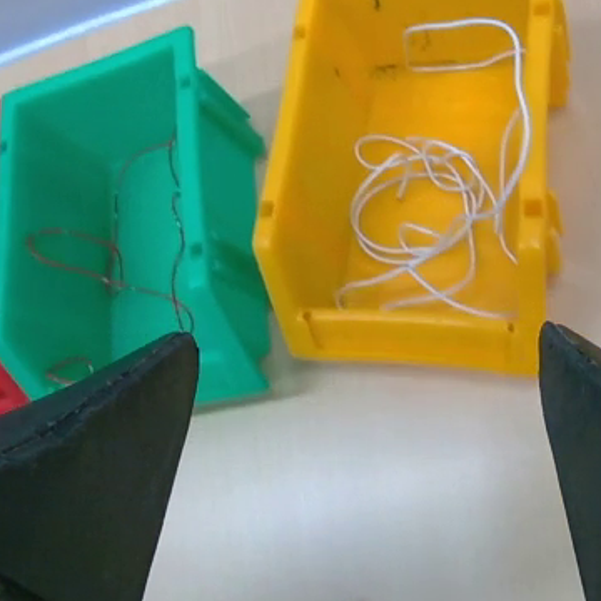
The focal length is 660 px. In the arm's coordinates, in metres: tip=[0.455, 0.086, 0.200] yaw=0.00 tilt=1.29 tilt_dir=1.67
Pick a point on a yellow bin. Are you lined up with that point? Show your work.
Yellow bin: pixel (354, 85)
Spot straight below the gripper: (499, 438)
Gap right in the image ~ -0.056 m
Gap up in the image ~ 0.179 m
Image right, in the arm's axes = (cos(yaw), sin(yaw)) = (cos(0.00), sin(0.00)) = (1.000, 0.000)
Image up, in the arm's axes = (-sin(yaw), cos(yaw)) = (0.000, 1.000)
Move = gap right * image right + gap up * image up = -0.056 * (1.000, 0.000) + 0.179 * (0.000, 1.000) = (-0.056, 0.179) m
Goal = tip + move = (0.455, 0.086) + (-0.056, 0.179) = (0.399, 0.265) m
Length of the move = sqrt((-0.056)**2 + 0.179**2) = 0.188 m
Lined up (within 0.02 m)? 0.188 >= 0.02, so no
